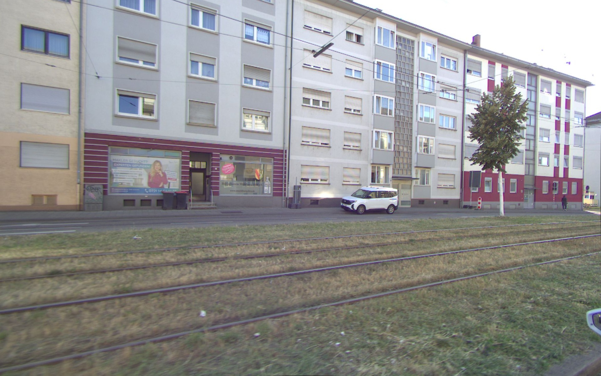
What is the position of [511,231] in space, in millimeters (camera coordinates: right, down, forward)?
(7673, 1443, 11339)

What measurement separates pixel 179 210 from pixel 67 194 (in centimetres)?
555

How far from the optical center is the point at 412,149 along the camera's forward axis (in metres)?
28.0

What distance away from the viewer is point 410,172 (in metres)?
28.0

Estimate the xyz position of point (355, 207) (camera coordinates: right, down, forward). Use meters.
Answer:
(3.58, 1.12, 21.04)

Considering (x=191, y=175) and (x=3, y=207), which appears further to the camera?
(x=191, y=175)

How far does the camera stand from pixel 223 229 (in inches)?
407

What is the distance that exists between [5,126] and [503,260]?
2099 cm

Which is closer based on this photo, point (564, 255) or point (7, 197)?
point (564, 255)

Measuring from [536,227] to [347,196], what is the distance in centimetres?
1079

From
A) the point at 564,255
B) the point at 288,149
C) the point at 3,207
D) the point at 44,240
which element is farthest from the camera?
the point at 288,149

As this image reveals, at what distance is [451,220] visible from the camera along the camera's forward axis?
578 inches

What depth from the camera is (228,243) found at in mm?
8093

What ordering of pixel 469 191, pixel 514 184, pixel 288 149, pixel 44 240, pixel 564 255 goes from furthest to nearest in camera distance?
pixel 514 184 > pixel 469 191 > pixel 288 149 > pixel 44 240 > pixel 564 255

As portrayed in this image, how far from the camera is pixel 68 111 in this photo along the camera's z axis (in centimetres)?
1613

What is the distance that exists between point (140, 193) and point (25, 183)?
16.7 ft

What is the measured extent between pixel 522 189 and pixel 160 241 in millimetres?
40565

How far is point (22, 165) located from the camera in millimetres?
15329

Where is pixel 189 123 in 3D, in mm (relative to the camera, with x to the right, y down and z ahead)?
(-7009, -3918, 19000)

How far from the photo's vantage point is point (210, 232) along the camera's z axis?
9839 millimetres

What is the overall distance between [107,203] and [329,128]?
15553mm

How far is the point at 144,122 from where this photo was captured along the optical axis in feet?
58.5

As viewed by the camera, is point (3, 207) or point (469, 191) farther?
point (469, 191)
